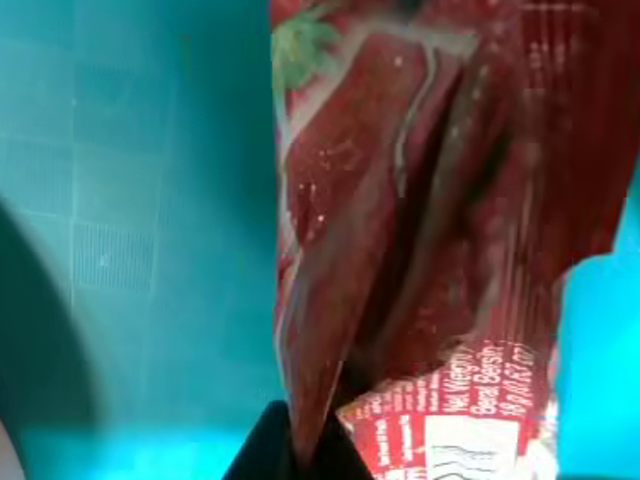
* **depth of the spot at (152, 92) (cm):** 7.3
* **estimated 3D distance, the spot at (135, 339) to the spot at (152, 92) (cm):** 4.5
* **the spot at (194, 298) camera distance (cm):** 9.3
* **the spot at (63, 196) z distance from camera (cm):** 8.1
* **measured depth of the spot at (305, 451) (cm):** 7.4
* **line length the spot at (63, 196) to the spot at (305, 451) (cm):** 5.1
